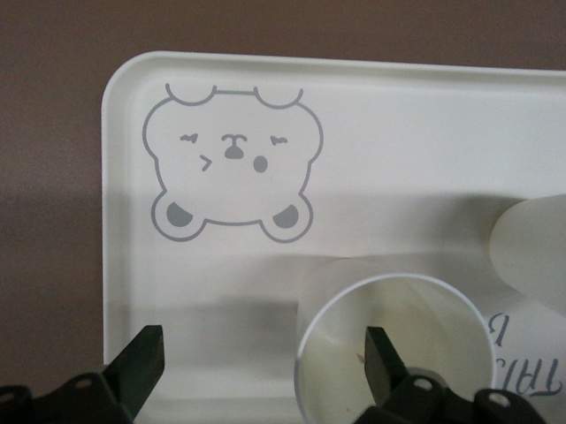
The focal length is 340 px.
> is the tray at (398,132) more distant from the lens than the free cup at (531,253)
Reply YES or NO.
YES
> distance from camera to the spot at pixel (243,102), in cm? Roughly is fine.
20 cm
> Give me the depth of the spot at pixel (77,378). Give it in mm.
110 mm
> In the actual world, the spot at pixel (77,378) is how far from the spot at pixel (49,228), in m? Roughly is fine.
0.12 m
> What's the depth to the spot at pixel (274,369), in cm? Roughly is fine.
21 cm
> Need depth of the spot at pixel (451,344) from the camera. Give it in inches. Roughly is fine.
7 in
